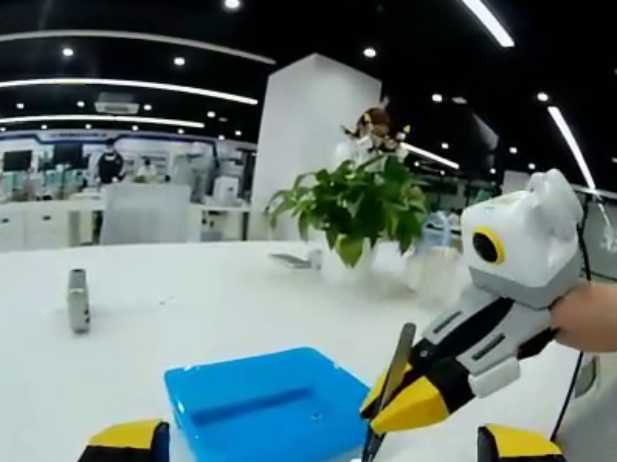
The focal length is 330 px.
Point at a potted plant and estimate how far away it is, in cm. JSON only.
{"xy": [368, 202], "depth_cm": 71.0}
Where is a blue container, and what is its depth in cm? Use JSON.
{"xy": [268, 416], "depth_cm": 30.0}
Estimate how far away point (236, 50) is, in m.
2.79
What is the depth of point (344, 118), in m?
2.85
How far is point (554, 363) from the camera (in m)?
0.47
